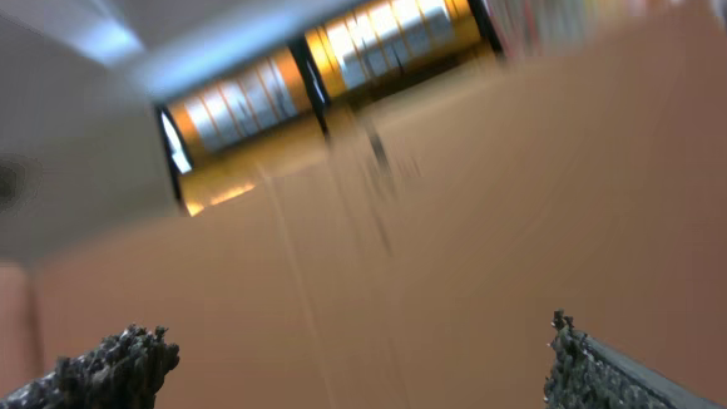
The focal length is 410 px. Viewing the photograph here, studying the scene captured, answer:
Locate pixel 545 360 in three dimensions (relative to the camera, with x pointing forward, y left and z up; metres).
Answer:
(0.661, -0.297, -0.253)

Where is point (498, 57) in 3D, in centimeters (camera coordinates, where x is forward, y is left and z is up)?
(237.6, -79.2, 86.5)

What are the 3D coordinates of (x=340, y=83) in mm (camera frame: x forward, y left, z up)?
(2597, 147, 775)

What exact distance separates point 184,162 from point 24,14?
1.144 m

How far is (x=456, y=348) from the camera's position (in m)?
0.705

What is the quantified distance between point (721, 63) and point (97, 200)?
3.262 meters

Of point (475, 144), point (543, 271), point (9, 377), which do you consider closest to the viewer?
point (543, 271)

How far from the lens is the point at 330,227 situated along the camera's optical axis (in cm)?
79.9

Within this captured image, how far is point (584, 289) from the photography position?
65.4 centimetres

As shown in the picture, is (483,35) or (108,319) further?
(483,35)

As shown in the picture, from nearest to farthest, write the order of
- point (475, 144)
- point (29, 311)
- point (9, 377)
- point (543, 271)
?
1. point (543, 271)
2. point (475, 144)
3. point (9, 377)
4. point (29, 311)

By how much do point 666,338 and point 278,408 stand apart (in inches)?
26.54

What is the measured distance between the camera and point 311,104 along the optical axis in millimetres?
2623

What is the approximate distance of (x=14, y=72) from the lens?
103.12 inches

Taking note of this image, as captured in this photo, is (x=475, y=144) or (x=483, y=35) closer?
(x=475, y=144)

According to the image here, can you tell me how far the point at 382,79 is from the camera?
8.302 ft

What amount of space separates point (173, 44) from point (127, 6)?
1.398ft

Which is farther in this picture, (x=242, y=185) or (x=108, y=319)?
(x=108, y=319)

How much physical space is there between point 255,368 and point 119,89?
2648mm

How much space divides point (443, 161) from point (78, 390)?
2.338 feet

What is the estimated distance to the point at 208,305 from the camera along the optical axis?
862mm

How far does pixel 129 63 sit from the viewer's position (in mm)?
2499

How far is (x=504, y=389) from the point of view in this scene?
0.675 m
